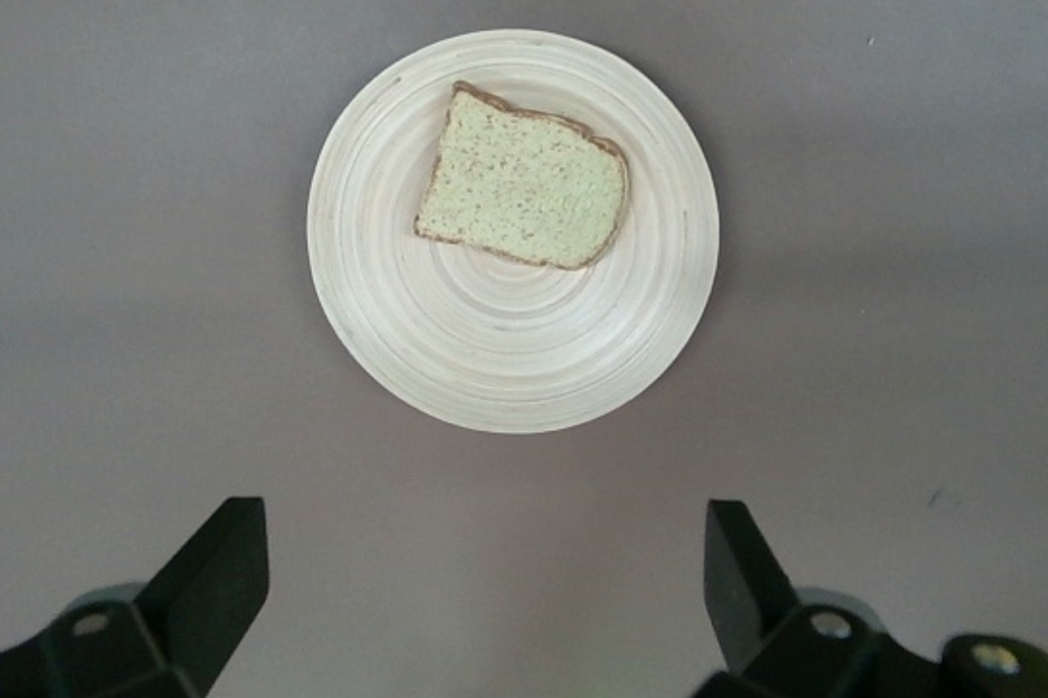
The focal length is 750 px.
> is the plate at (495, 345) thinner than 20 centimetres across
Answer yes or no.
No.
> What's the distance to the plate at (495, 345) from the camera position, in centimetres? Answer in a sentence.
From the viewpoint of this photo, the plate at (495, 345) is 58.5 centimetres away.
